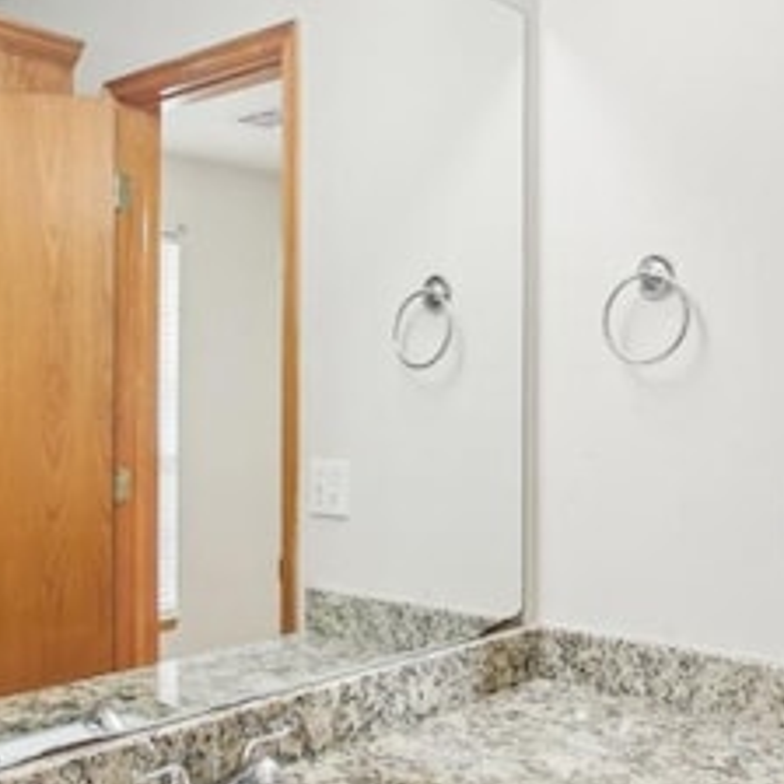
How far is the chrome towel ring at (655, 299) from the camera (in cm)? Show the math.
Opposite edges: (647, 254), (647, 369)
Physical size ≈ 18.7 cm
Size in pixels = 369 - 254 = 115 px
Focal length ≈ 1040 px
Depth = focal length × physical size / size in pixels = 1040 × 18.7 / 115 = 169.1 cm
